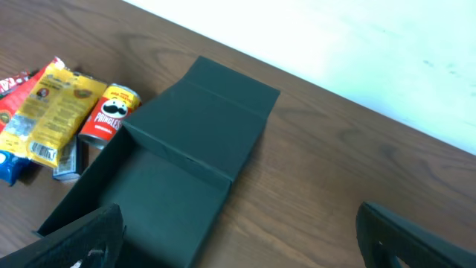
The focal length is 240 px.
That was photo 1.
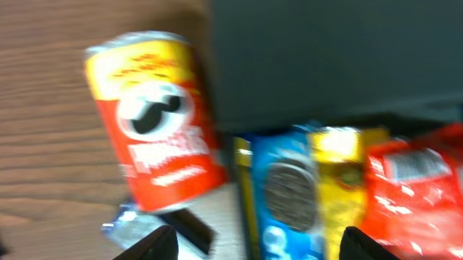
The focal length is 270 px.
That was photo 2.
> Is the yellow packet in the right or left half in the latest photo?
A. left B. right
B.
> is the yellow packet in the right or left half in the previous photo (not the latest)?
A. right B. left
B.
